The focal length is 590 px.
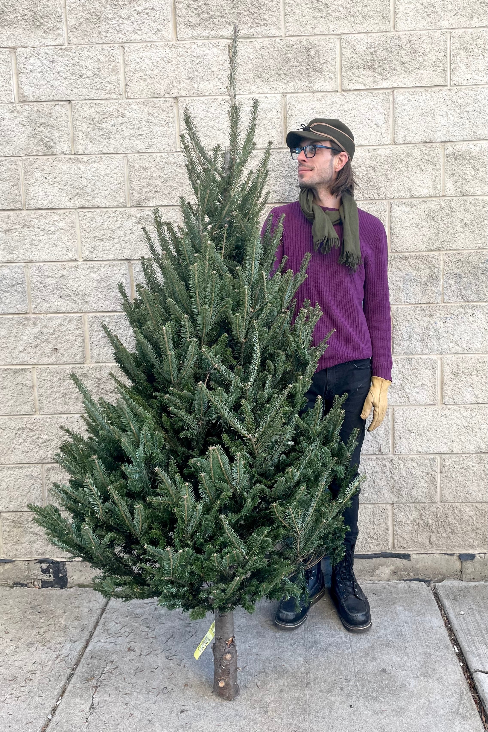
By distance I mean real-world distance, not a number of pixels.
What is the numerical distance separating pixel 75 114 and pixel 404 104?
5.90 ft

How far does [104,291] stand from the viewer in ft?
11.0

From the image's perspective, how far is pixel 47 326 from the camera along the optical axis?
340 centimetres

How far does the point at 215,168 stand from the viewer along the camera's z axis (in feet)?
7.28

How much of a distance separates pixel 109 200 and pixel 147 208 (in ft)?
0.72

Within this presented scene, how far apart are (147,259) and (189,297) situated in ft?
1.21

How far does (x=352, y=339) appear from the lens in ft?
9.43

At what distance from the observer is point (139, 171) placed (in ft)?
10.8

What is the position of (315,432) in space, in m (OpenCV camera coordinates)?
(0.26, 0.24, 2.18)

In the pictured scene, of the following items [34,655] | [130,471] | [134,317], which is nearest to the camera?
[130,471]

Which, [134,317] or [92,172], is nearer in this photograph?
[134,317]

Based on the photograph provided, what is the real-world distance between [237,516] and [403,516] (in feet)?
5.94

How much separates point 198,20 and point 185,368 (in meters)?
2.20

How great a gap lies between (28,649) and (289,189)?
274 centimetres

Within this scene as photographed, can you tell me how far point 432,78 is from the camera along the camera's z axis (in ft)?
10.4

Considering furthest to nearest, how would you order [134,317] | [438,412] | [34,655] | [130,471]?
[438,412]
[34,655]
[134,317]
[130,471]

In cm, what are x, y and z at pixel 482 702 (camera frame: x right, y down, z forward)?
(99, 139, 244)

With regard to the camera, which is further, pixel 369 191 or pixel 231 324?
pixel 369 191

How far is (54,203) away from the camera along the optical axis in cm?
332

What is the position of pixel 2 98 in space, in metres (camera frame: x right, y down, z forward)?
(-1.33, -1.47, 3.26)

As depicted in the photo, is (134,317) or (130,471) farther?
(134,317)

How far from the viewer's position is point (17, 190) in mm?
3318

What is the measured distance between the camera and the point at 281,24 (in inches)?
124
